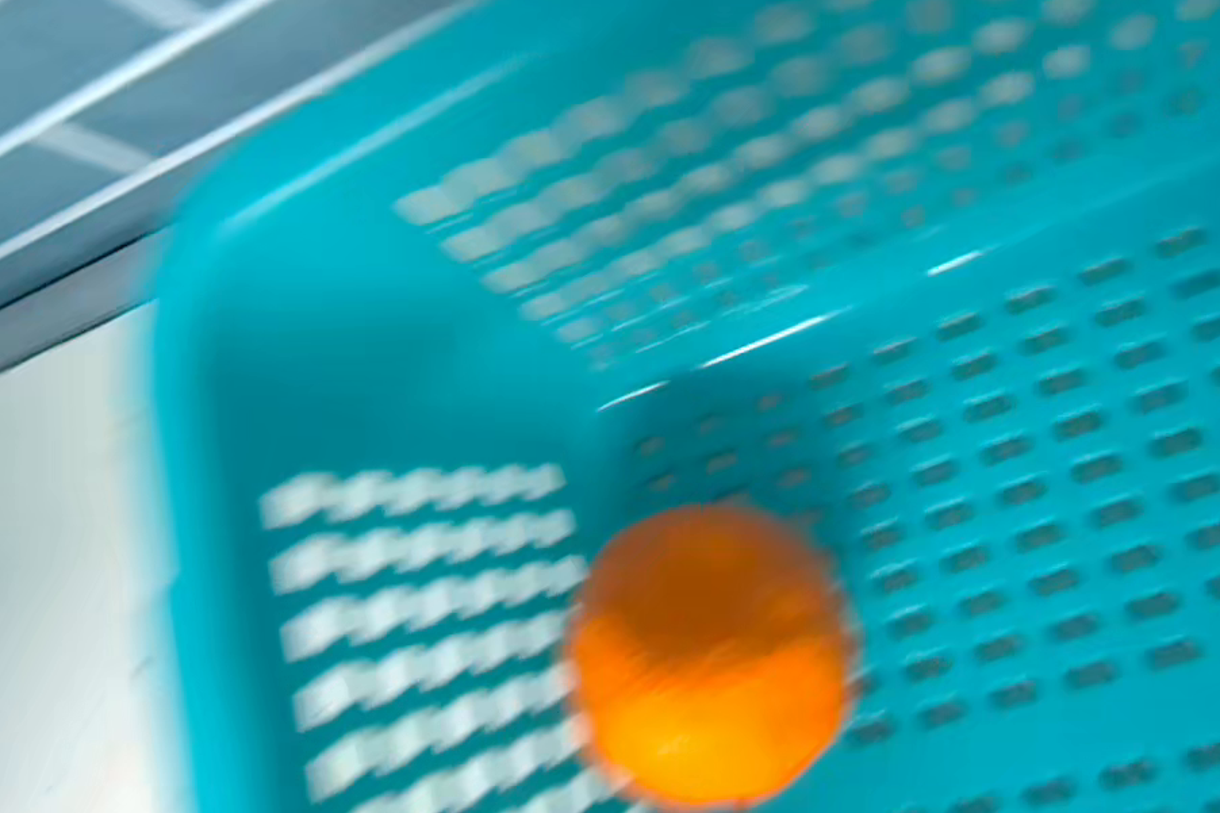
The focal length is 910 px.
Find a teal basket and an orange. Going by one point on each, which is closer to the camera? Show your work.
Teal basket: at (1181, 181), depth: about 19.4 cm
Orange: at (712, 632), depth: about 16.5 cm
Compare the depths: 16.5 < 19.4
Closer: orange
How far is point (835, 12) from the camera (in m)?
0.149
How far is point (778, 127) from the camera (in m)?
0.170
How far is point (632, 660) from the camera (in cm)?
16.7
